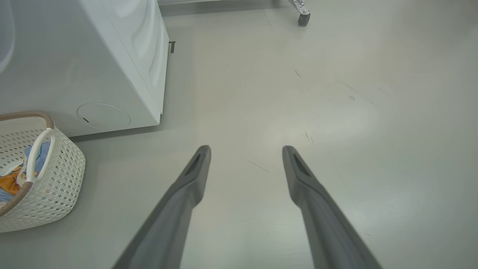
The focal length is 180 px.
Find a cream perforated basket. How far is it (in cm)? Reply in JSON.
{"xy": [43, 201], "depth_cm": 31.6}
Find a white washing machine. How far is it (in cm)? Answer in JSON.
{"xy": [83, 47], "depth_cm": 28.9}
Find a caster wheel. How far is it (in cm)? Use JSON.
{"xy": [304, 18], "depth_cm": 77.4}
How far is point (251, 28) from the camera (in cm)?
79.5
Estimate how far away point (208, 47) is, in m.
0.726
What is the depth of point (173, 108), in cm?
55.9
